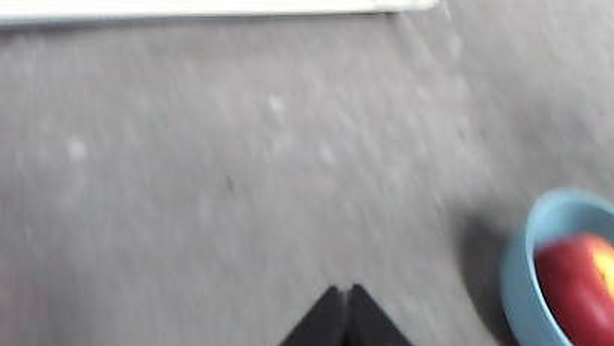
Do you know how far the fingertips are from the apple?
roughly 296 mm
